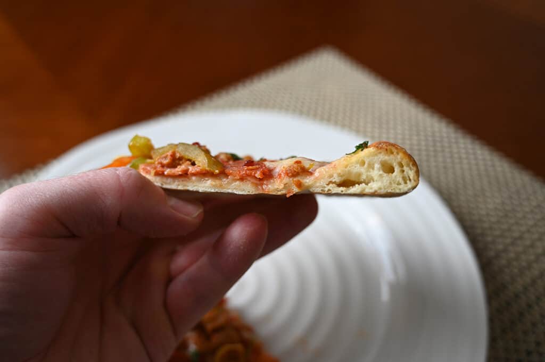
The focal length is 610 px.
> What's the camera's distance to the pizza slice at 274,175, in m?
0.214 m
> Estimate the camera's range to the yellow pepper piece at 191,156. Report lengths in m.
0.217 m
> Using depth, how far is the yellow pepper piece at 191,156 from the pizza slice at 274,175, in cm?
3.0 cm
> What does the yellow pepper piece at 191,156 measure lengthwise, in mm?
25 mm
